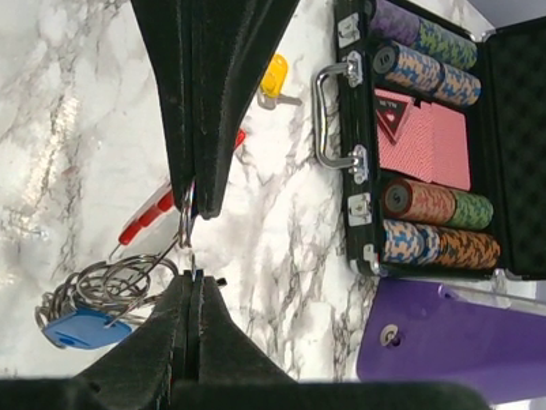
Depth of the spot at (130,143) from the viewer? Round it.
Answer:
16in
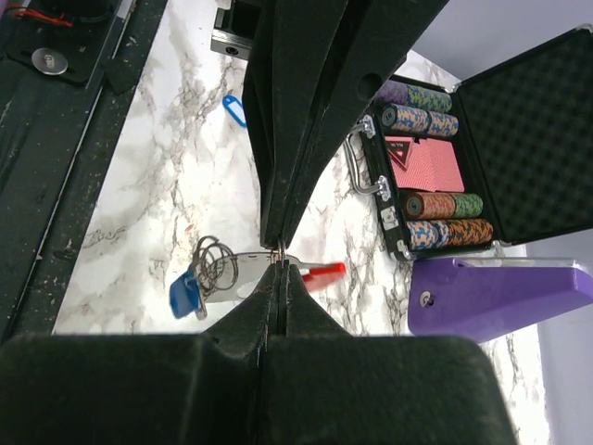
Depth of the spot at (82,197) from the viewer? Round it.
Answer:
14in
